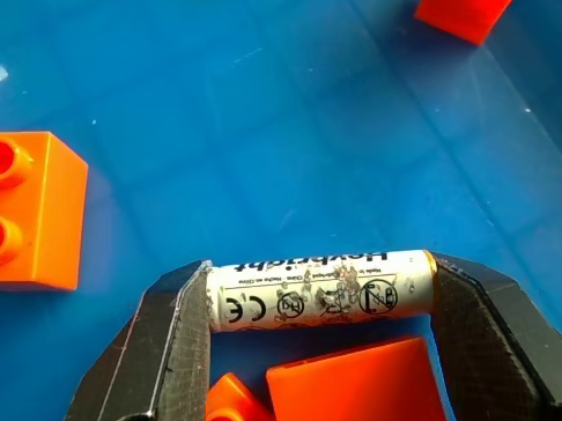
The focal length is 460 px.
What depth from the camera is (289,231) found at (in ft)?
0.381

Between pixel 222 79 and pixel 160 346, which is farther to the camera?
pixel 222 79

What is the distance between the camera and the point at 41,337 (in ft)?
0.344

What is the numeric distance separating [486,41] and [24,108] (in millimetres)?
129

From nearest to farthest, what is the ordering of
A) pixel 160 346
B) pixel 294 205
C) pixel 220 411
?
1. pixel 160 346
2. pixel 220 411
3. pixel 294 205

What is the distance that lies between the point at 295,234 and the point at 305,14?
65 millimetres

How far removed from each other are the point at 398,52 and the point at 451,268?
2.71 inches

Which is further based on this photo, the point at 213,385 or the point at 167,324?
the point at 213,385

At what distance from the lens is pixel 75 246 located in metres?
0.109

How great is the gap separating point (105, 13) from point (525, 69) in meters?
0.120

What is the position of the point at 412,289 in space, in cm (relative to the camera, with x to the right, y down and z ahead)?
(2.8, 1.7, 9.6)

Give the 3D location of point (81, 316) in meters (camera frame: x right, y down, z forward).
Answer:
(-0.048, 0.025, 0.107)

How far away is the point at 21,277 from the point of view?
0.297 feet

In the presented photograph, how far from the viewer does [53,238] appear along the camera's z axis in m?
0.099

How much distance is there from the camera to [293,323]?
0.096m

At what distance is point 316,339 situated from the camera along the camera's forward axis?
106 mm

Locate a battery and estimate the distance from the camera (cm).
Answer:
[320, 290], 9.5 cm

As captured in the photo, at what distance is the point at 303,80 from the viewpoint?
12.8cm
